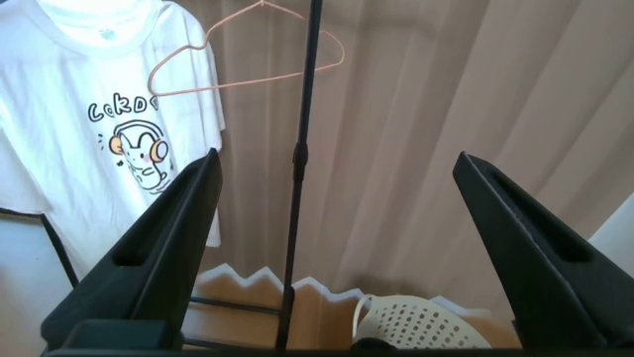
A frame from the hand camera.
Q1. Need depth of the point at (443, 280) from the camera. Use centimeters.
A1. Approx. 125.1cm

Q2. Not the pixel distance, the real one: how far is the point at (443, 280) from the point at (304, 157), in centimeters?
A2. Approx. 88.7cm

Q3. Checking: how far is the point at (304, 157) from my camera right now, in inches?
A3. Approx. 27.3in

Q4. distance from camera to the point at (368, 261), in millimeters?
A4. Approx. 1238mm

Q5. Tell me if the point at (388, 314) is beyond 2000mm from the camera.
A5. No

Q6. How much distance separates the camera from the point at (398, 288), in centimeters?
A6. Approx. 128.3cm

